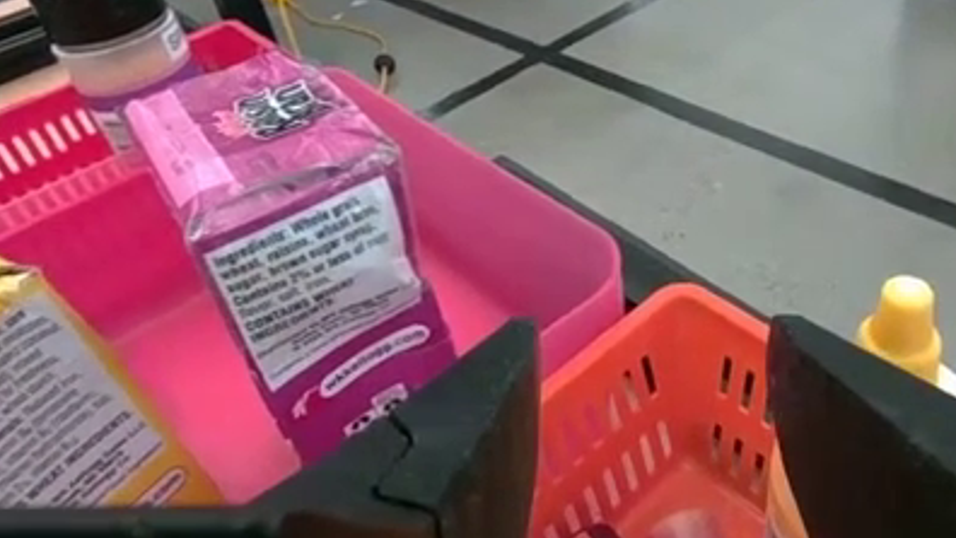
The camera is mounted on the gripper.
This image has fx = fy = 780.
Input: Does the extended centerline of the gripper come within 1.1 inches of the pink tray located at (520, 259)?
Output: no
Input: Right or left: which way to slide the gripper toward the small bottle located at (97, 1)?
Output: left
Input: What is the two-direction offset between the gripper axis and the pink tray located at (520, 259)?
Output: 1.1 inches left, then 1.7 inches down
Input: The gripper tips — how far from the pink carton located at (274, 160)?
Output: 3.3 inches
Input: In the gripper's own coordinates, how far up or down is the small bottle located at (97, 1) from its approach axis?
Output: 1.1 inches up
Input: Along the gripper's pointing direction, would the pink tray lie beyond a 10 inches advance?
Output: no
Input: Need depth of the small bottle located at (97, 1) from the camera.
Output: 11.5 inches
